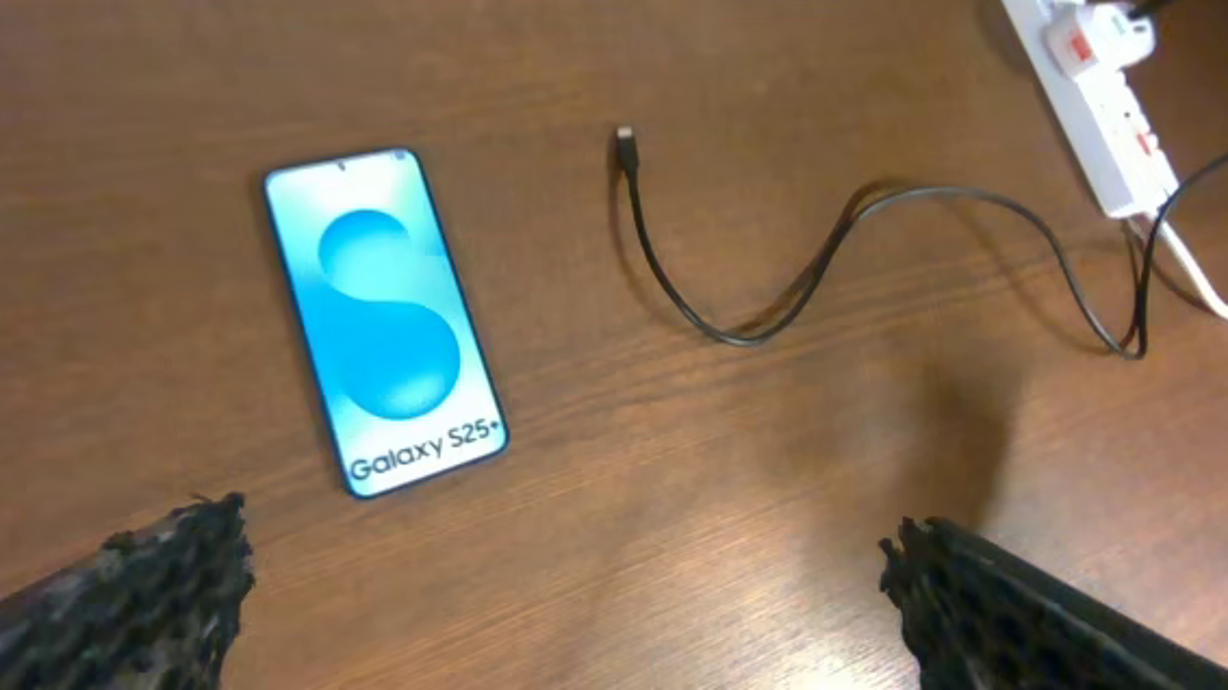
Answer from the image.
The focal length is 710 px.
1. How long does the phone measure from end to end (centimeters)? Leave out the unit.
15.9
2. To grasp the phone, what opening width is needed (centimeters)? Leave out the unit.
7.4
